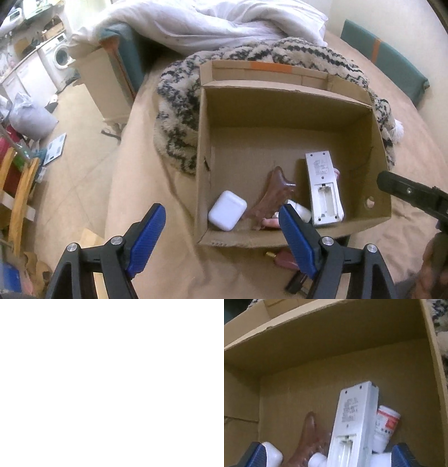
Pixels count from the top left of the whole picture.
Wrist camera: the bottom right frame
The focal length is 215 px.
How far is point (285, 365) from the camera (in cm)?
31.7
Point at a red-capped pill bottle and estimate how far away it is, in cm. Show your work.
Location: (386, 426)
Endpoints: (373, 452), (390, 408)
Size in pixels = sqrt((390 - 373)^2 + (452 - 408)^2) = 47 px
Real size ≈ 5.1 cm
Depth = focal length * real size / size in pixels = 215 * 5.1 / 47 = 23.3 cm
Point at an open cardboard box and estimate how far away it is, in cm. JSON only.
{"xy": [318, 344], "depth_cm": 26.2}
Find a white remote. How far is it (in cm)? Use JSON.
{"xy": [353, 438], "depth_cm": 21.5}
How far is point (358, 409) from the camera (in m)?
0.229
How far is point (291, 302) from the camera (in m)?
0.383
